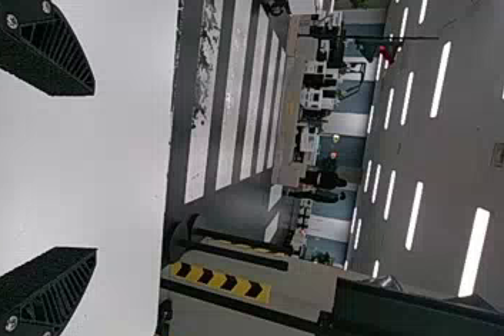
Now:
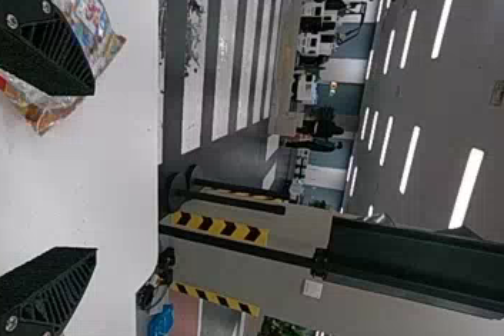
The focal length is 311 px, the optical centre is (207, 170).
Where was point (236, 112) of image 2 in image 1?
[240, 162]
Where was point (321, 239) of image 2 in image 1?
[326, 301]
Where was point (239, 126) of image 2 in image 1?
[242, 176]
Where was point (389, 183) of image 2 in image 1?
[394, 238]
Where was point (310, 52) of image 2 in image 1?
[313, 106]
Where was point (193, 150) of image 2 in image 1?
[196, 200]
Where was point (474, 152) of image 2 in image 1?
[480, 211]
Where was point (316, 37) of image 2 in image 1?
[318, 93]
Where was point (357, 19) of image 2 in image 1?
[357, 77]
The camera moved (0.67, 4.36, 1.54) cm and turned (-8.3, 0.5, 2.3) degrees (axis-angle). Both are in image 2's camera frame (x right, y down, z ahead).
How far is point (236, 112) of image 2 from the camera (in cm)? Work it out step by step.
In image 1: (240, 162)
Lens distortion: small
Without the rotation = (240, 162) rotated by (8.3, -0.5, -2.3) degrees = (236, 115)
Disparity in y = 115 − 112 = 3 px, too small to triangulate
Estimated depth ≈ 389.2 cm
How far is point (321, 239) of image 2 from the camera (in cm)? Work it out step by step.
In image 1: (326, 301)
Lens distortion: small
Without the rotation = (326, 301) rotated by (8.3, -0.5, -2.3) degrees = (321, 246)
Disparity in y = 246 − 239 = 7 px, too small to triangulate
Estimated depth ≈ 227.9 cm
